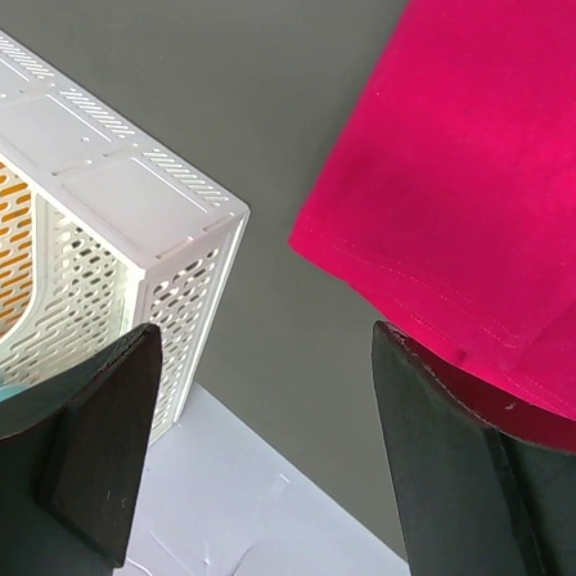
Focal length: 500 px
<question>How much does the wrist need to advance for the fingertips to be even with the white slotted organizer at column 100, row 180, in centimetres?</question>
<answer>About 13.6 centimetres.</answer>
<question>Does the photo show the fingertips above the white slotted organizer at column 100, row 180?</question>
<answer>No.</answer>
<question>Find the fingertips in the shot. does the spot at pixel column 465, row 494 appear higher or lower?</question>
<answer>Lower.</answer>
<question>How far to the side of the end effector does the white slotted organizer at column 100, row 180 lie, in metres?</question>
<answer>0.092 metres to the left.</answer>
